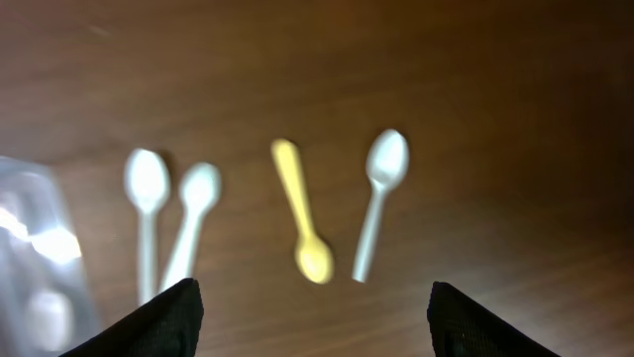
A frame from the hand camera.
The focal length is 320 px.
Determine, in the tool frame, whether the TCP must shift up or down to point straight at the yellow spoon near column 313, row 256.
down

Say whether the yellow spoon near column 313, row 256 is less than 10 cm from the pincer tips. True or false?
false

